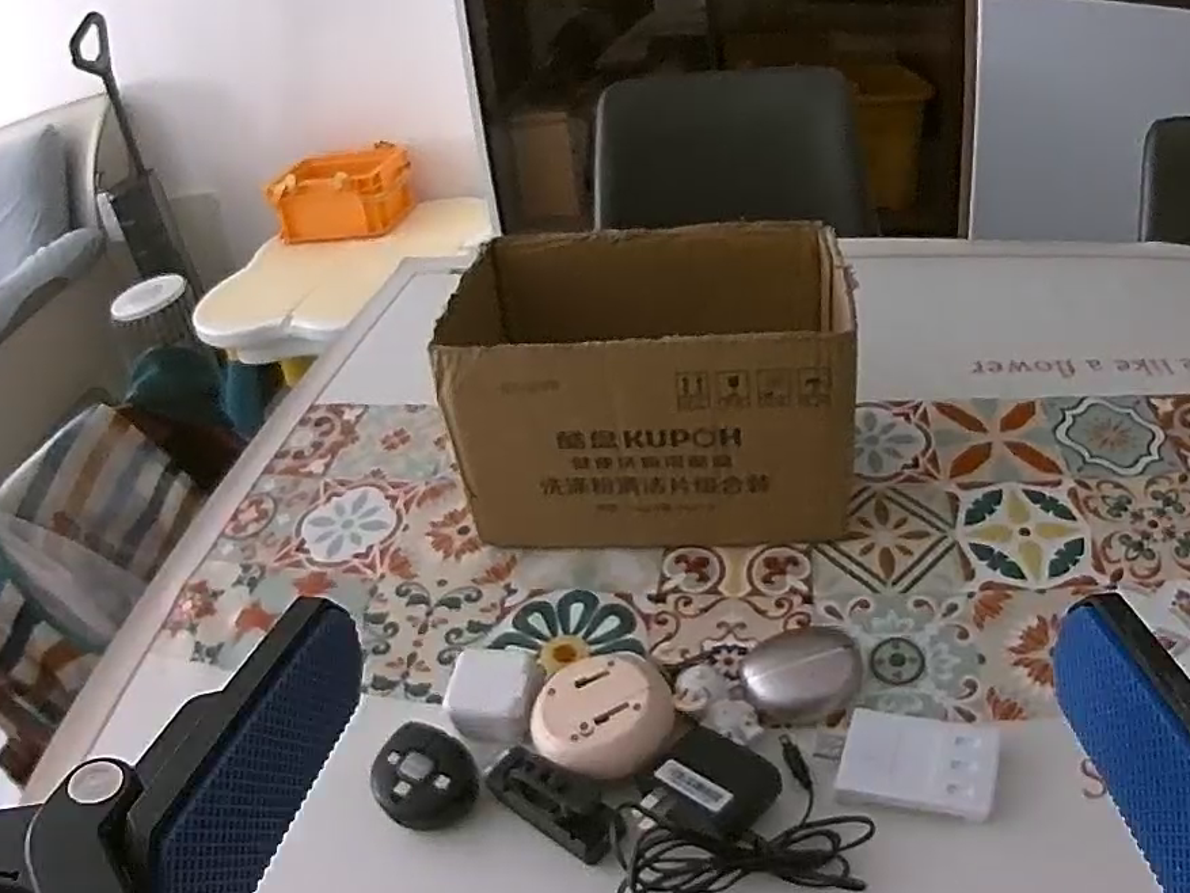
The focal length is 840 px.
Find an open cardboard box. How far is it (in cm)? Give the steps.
Location: (647, 382)
Endpoints: (434, 392), (856, 381)
Size in the image = sqrt((856 - 434)**2 + (392 - 381)**2) = 422 px
Physical size ~ 22.9 cm
Distance from the camera = focal length * physical size / size in the image = 840 * 22.9 / 422 = 45.6 cm
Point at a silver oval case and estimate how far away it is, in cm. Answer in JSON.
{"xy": [801, 669], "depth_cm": 39.4}
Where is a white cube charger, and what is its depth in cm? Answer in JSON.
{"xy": [489, 690], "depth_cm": 39.1}
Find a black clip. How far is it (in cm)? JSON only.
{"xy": [548, 797], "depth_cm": 32.6}
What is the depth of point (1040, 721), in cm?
37.8
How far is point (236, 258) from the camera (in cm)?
197.9
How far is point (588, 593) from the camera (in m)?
0.482
